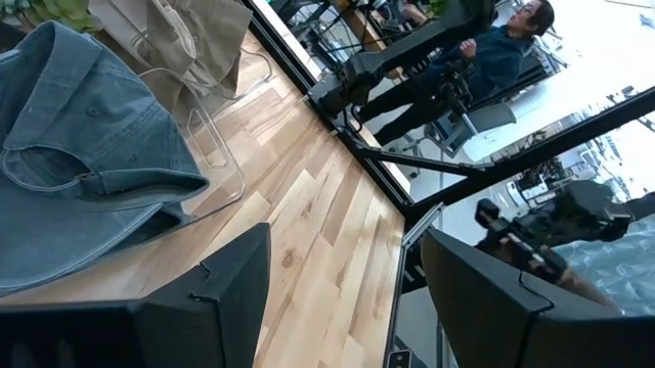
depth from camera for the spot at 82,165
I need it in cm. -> 30.0 cm
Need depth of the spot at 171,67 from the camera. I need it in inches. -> 15.7 in
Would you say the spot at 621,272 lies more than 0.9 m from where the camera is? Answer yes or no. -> Yes
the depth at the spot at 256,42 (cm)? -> 76.5 cm
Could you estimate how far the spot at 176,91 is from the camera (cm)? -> 42.5 cm
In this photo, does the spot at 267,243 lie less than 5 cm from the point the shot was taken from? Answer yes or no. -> No
